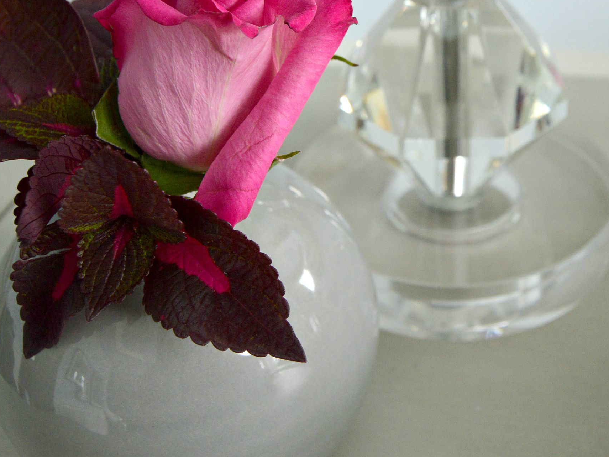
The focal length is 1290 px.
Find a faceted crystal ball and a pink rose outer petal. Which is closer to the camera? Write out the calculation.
Faceted crystal ball: pixel (423, 90), depth ≈ 47.1 cm
Pink rose outer petal: pixel (281, 93), depth ≈ 32.3 cm
Depths: 32.3 < 47.1
Closer to the camera: pink rose outer petal
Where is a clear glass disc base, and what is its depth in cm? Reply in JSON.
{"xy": [478, 241], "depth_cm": 49.2}
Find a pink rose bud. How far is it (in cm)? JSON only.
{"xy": [223, 62], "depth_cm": 31.7}
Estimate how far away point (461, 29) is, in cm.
46.8
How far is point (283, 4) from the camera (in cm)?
32.0
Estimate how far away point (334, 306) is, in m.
0.359
